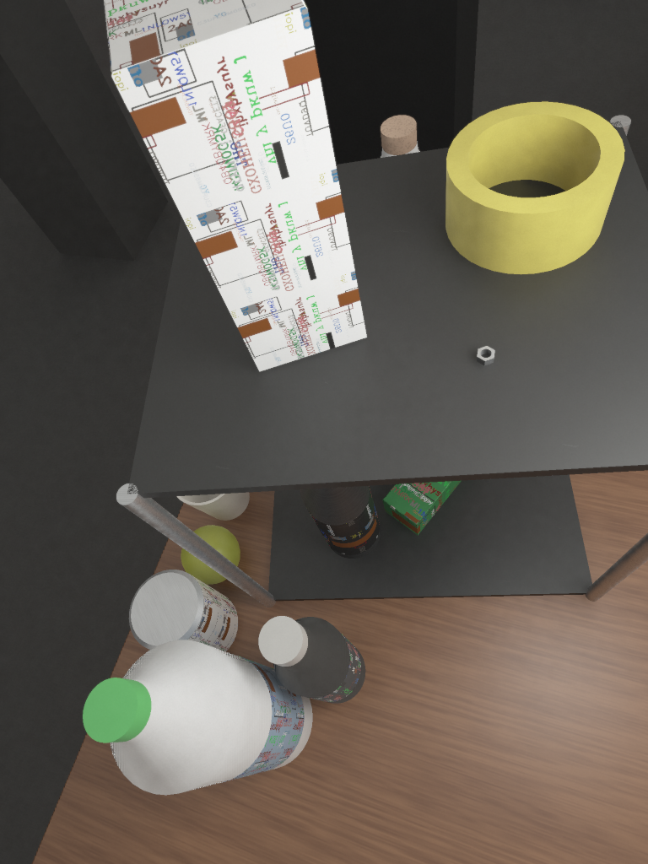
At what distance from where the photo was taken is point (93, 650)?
132.2 cm

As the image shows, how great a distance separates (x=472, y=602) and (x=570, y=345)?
33.6cm

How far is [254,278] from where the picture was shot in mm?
286

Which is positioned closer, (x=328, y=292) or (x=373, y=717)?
(x=328, y=292)

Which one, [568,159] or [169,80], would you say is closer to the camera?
[169,80]

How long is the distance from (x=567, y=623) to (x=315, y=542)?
0.884 ft

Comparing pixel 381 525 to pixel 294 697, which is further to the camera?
pixel 381 525

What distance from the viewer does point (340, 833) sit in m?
0.498

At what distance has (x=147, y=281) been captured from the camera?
1.892 metres

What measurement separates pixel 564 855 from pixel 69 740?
3.753ft

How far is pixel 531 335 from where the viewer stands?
1.081ft

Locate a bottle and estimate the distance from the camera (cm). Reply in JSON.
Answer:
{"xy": [197, 718], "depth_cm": 32.0}

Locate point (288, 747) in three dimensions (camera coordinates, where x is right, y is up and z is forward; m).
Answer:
(-0.030, -0.274, 0.477)

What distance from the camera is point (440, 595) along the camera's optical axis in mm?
571

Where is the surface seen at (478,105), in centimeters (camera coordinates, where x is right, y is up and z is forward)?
(56.6, 119.5, 201.4)

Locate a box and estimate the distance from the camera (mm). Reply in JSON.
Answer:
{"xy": [245, 160], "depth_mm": 231}

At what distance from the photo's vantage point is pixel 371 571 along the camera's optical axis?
0.595m

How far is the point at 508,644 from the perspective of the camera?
1.790 ft

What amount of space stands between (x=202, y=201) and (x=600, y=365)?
23.0 centimetres
